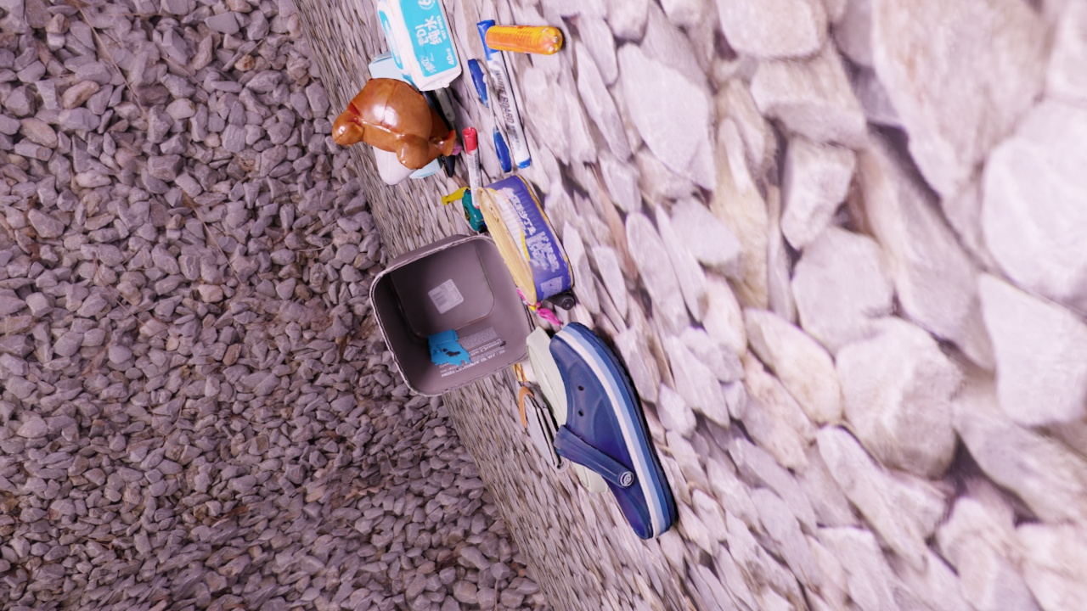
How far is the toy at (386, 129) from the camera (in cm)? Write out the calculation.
Opposite edges: (341, 113), (456, 154)
Physical size ≈ 15.2 cm
Size in pixels = √((456 − 341)² + (154 − 113)²) = 122 px
Focal length ≈ 780 px
Distance from the camera = focal length × physical size ÷ size in pixels = 780 × 15.2 ÷ 122 = 97.2 cm
